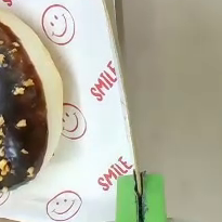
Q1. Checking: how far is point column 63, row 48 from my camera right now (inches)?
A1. About 6.5 inches

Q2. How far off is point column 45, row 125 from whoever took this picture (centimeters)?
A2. About 16.0 centimeters

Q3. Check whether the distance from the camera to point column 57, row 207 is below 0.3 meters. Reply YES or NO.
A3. YES

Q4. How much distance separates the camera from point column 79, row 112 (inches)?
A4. About 6.8 inches

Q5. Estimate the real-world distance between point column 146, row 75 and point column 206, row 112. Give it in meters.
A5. About 0.077 meters

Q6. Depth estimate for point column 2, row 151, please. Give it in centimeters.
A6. About 16.1 centimeters

